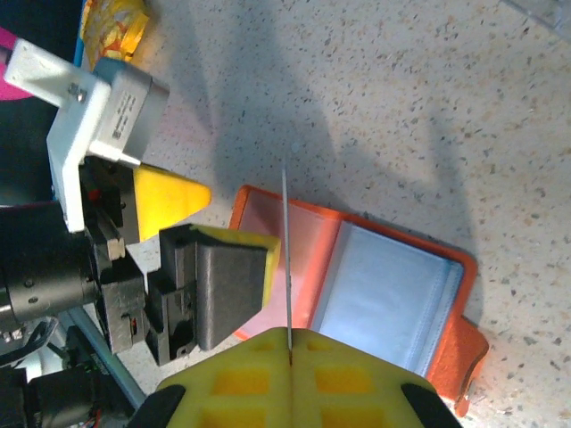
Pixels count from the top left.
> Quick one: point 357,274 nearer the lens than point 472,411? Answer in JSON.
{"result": false}
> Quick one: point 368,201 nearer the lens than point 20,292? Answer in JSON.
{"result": false}
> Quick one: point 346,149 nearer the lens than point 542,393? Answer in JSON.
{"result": false}
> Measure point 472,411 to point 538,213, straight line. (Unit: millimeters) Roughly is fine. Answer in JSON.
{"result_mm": 98}
